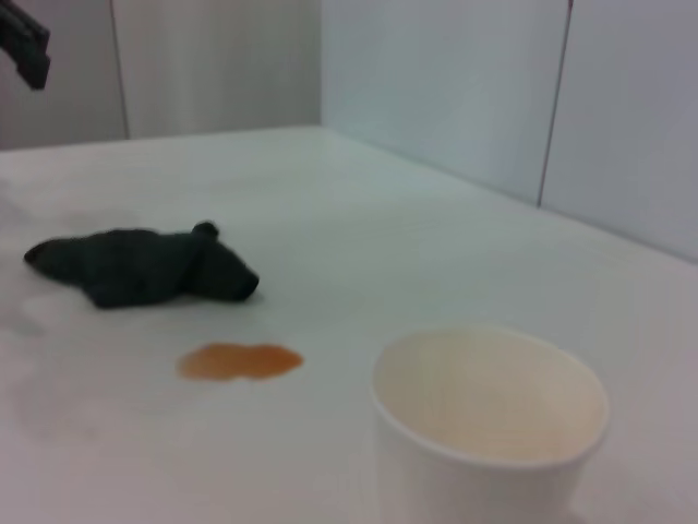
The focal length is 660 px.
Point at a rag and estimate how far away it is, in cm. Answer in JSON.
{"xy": [143, 265], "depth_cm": 38.9}
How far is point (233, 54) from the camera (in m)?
1.262
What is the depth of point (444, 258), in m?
0.492
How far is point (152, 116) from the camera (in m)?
1.630
